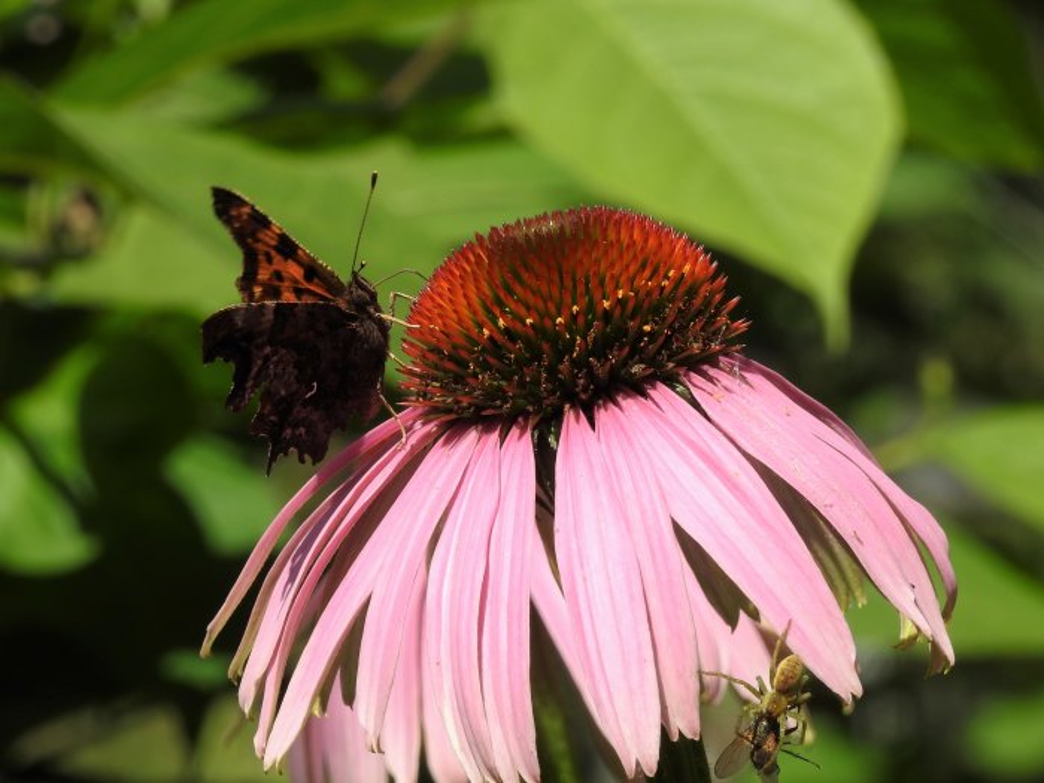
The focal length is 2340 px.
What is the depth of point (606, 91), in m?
0.31
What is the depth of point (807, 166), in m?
0.29
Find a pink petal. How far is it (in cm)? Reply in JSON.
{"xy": [606, 594], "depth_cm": 20.1}
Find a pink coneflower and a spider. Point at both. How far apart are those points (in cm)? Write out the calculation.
Pink coneflower: pixel (573, 518), depth ≈ 21.0 cm
Spider: pixel (768, 718), depth ≈ 21.1 cm
Difference across the image ≈ 2.5 cm
Depth difference = 21.1 - 21.0 = 0.1 cm
Distance = sqrt(difference across the image^2 + depth difference^2) = sqrt(2.5^2 + 0.1^2) = 2.5 cm
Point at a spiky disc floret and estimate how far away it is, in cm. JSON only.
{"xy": [564, 315], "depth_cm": 23.9}
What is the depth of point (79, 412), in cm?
31.5
